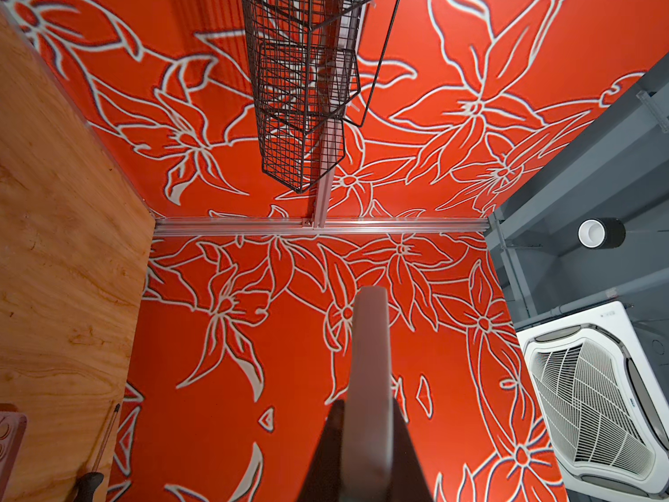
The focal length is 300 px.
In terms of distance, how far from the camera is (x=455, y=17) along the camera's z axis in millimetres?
398

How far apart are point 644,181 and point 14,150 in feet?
10.180

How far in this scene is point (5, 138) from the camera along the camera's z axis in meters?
0.354

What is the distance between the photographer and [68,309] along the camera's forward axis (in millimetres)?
448

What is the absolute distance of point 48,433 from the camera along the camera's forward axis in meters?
0.414

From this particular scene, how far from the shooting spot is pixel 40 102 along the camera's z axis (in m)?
0.400

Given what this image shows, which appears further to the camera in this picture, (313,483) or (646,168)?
(646,168)

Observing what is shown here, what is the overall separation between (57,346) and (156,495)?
14.18 inches

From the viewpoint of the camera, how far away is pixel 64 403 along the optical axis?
44.0cm

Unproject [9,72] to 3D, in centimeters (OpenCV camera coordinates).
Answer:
(-36.0, -18.6, 35.9)

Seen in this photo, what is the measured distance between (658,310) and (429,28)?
2398 millimetres

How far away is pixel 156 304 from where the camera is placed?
73.7 centimetres

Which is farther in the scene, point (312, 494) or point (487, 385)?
point (487, 385)

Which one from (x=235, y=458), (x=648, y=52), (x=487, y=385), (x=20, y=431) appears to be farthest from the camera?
(x=487, y=385)

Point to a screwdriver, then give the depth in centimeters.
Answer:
[86,487], 45.3 centimeters

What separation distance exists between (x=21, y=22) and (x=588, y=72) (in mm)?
827

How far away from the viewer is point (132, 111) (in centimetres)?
51.0

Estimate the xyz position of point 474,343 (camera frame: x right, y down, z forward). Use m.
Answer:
(0.381, 0.233, 0.785)
